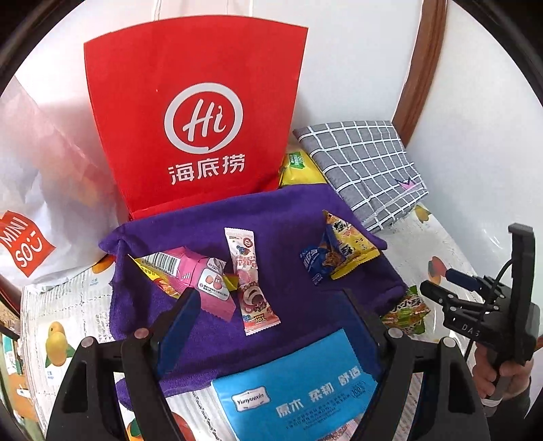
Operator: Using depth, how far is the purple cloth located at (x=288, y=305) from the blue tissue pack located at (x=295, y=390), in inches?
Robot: 4.4in
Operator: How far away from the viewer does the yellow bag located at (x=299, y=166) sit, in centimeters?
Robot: 33.4cm
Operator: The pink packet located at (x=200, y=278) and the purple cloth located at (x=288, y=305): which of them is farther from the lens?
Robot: The purple cloth
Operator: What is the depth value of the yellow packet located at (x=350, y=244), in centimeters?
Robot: 25.0cm
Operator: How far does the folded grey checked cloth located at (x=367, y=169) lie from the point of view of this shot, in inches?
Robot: 14.6in
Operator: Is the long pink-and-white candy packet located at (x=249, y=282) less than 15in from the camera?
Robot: Yes
